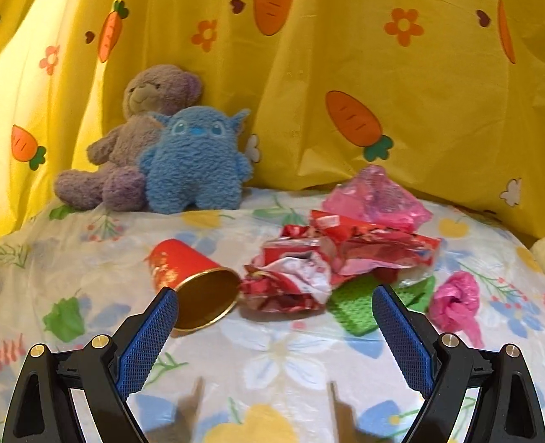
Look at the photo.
closer one? the surface at (372, 192) / the surface at (448, 172)
surface at (372, 192)
Need depth of the surface at (264, 122) from the camera. Answer in mm. Leave out the unit.
429
What's the camera depth reading for the surface at (485, 288), in mm? Leave out the unit.
257
